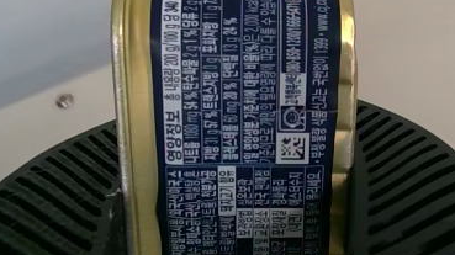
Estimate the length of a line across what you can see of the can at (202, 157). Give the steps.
True size ≈ 4.8 cm
Opposite edges: (119, 160), (352, 152)
Size in the image = sqrt((352 - 119)^2 + (160 - 152)^2) = 233 px
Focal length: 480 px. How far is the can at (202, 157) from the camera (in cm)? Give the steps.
Distance = focal length * true size / size in the image = 480 * 4.8 / 233 = 9.9 cm
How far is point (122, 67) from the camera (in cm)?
9.3
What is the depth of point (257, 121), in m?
0.097
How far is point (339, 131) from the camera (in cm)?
9.9
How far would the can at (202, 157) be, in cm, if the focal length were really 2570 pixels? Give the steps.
Distance = focal length * true size / size in the image = 2570 * 4.8 / 233 = 52.9 cm
